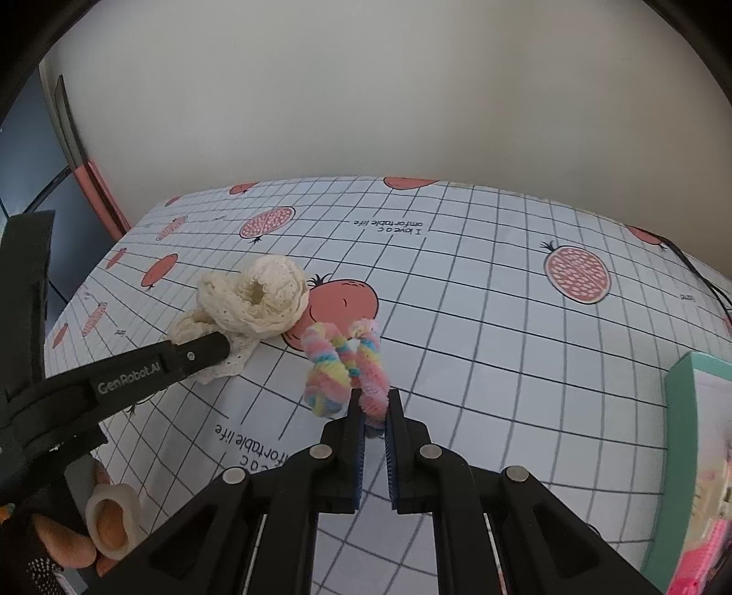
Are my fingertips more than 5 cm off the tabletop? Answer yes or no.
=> No.
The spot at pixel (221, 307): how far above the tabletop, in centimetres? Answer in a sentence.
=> It's 4.2 cm up.
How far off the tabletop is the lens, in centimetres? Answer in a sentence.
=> The camera is at 14.3 cm.
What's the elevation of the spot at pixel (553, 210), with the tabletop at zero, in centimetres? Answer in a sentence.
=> It's 0.0 cm up.
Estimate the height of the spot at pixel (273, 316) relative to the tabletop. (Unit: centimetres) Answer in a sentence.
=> Its height is 2.2 cm.
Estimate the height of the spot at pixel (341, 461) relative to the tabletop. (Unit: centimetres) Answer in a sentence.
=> Its height is 6.3 cm.
